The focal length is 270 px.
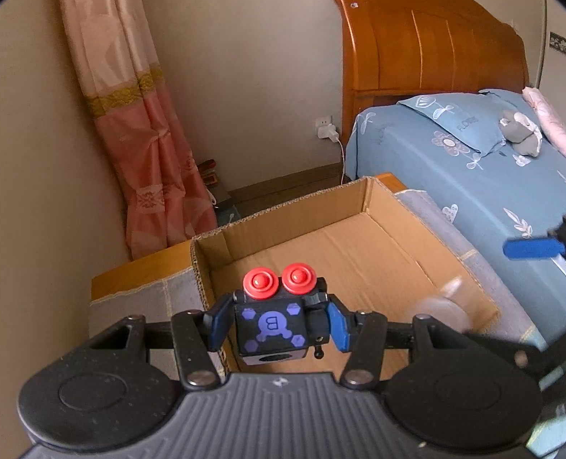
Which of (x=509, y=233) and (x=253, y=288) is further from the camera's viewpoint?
(x=509, y=233)

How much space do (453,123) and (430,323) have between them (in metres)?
0.993

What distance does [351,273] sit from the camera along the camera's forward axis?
12.35 inches

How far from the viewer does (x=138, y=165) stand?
68.2 cm

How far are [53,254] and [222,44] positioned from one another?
887 mm

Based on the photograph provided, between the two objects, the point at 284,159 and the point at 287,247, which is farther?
the point at 284,159

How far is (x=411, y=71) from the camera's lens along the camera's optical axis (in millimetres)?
911

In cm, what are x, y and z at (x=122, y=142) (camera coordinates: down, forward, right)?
(-24.6, 61.8, -44.2)

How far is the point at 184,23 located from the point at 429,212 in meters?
0.967

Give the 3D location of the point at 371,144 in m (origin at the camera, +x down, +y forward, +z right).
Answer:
(-0.324, 0.943, 0.337)

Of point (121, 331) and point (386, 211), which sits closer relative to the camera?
point (121, 331)

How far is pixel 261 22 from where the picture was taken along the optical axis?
2.593ft

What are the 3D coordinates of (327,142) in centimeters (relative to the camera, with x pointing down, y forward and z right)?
(-43.3, 126.5, 22.0)

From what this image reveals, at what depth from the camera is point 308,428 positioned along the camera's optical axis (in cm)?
4.3

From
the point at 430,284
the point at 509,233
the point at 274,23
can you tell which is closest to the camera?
the point at 430,284

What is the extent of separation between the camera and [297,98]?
1.062 m

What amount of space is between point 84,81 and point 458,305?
0.848 metres

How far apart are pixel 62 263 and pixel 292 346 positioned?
44.2 cm

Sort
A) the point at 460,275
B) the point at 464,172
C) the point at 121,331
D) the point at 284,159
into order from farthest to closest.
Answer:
the point at 284,159 > the point at 464,172 > the point at 460,275 > the point at 121,331

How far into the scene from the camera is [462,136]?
75.2 centimetres

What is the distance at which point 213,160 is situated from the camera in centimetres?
110.9

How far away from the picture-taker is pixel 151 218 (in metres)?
0.703

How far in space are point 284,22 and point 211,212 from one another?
0.794 m
